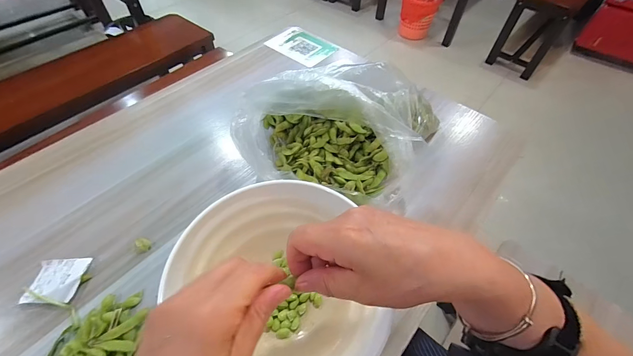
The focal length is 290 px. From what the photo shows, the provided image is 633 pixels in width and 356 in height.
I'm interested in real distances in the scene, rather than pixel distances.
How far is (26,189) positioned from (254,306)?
47.7 cm

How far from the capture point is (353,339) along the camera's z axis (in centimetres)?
27.2

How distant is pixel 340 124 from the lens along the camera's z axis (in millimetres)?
465

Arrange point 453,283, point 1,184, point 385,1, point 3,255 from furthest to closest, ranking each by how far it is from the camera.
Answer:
point 385,1, point 1,184, point 3,255, point 453,283

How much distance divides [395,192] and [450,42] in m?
2.17

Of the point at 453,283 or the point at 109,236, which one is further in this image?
the point at 109,236

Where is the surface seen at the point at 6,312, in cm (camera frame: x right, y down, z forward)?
(-36.0, 15.6, 34.1)

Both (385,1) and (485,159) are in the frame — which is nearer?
(485,159)

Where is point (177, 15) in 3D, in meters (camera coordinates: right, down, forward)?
(-0.681, -0.791, 1.434)

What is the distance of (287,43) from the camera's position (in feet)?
2.29

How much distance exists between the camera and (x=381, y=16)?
2345 mm

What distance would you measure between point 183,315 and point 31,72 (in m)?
1.53

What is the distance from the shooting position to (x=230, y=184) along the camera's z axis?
1.504 ft

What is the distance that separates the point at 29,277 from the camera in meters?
0.36

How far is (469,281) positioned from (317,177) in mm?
275

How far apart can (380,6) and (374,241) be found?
257.7 centimetres

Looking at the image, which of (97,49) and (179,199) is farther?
(97,49)

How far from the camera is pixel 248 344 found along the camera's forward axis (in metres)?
0.18

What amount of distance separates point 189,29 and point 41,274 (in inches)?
50.36

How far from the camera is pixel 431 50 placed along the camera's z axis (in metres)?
2.18

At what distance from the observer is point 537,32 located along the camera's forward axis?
6.024 ft

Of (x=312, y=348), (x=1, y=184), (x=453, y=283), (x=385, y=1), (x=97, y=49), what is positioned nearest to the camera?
(x=453, y=283)

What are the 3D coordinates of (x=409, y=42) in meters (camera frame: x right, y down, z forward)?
(0.695, -1.007, 2.187)
